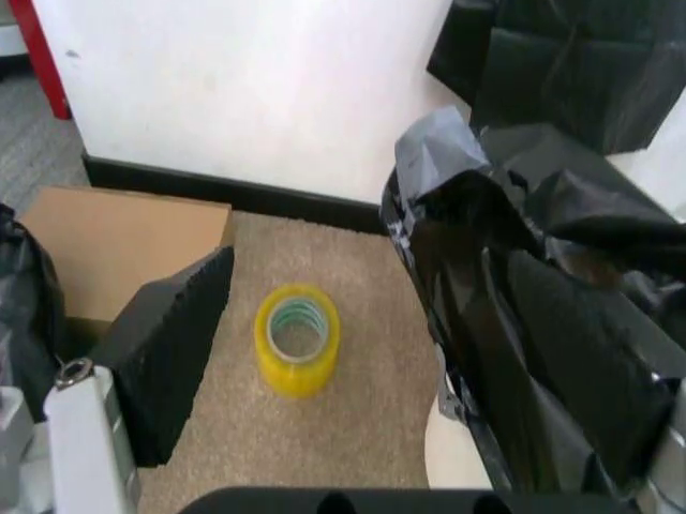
Along the viewing direction, how far away is the spot at pixel (160,43)?
Answer: 50.8 cm
What is the Euclidean distance between the spot at pixel (170,327) and the spot at pixel (173,184)?
Answer: 62.3 cm
Of the two, the spot at pixel (173,184) and the spot at pixel (227,76), which one is farther back?
Answer: The spot at pixel (173,184)
Estimate depth: the spot at pixel (378,130).
Answer: 56.4 cm
Tell me how far into the scene the spot at pixel (390,126) sits, measured from the camera.
Answer: 56.0 cm
